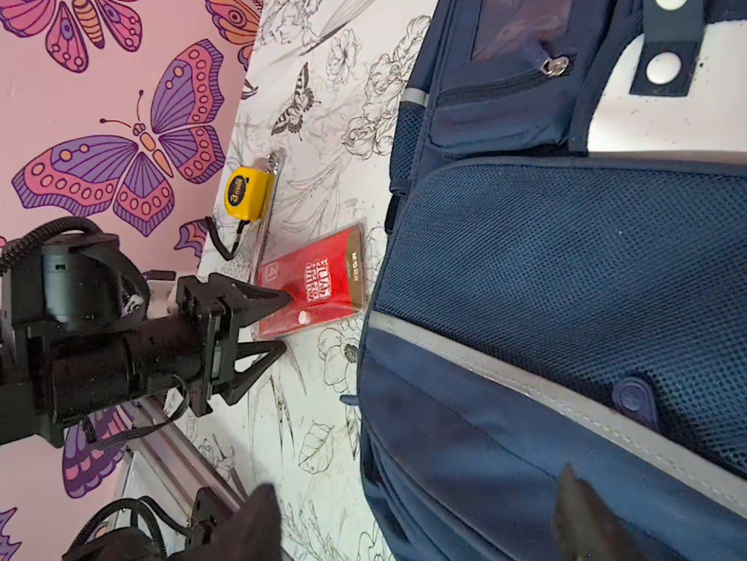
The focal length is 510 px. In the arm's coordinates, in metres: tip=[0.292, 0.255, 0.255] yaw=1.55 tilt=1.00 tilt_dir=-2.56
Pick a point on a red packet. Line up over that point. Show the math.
Red packet: at (321, 272)
Going straight down, the gripper lands at: (642, 450)
Error right in the image ≈ -0.320 m
Error up in the image ≈ 0.121 m
Image right, in the arm's axes = (cos(yaw), sin(yaw)) = (cos(1.55), sin(1.55)) = (0.021, 1.000)
Image up, in the arm's axes = (-sin(yaw), cos(yaw)) = (-1.000, 0.021)
Move = error right · image right + error up · image up = -0.320 · (0.021, 1.000) + 0.121 · (-1.000, 0.021) = (-0.128, -0.317) m
Goal = tip + move = (0.292, 0.255) + (-0.128, -0.317) = (0.164, -0.062) m
Distance to move = √((-0.128)² + (-0.317)²) = 0.342 m
Already lined up (within 0.02 m)? 0.342 ≥ 0.02, so no
